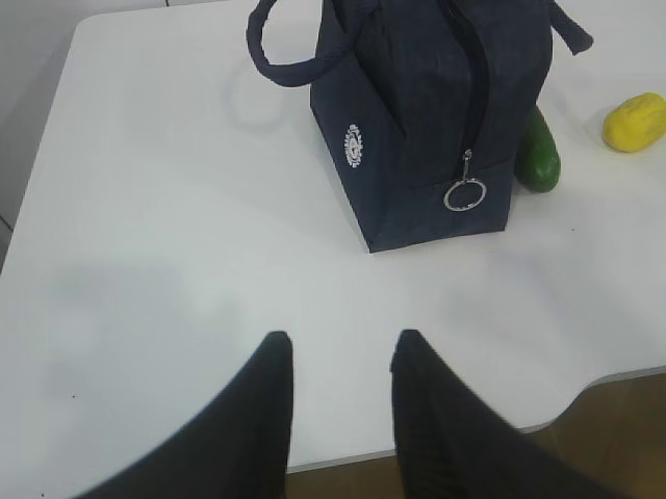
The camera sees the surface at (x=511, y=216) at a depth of 47 centimeters.
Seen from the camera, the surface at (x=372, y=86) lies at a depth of 38 centimeters.
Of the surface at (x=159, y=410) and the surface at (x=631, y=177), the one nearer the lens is the surface at (x=159, y=410).
